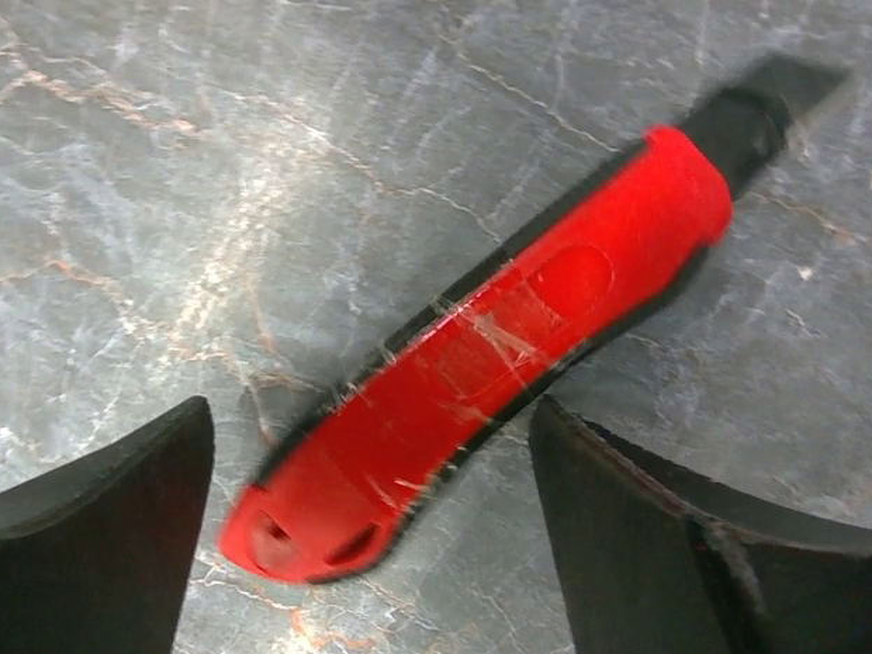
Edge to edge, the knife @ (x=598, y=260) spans 0.030 m.
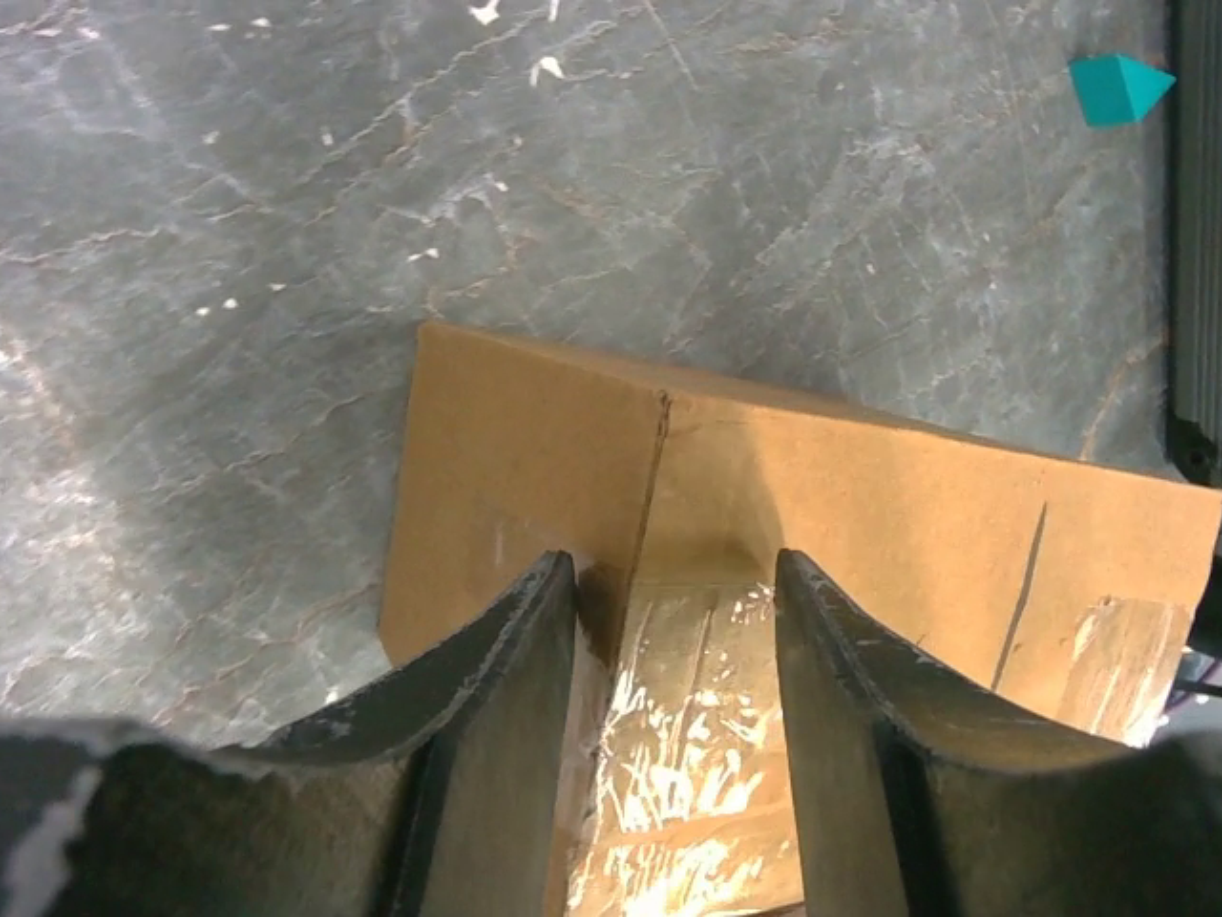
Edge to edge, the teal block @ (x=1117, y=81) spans 0.031 m.
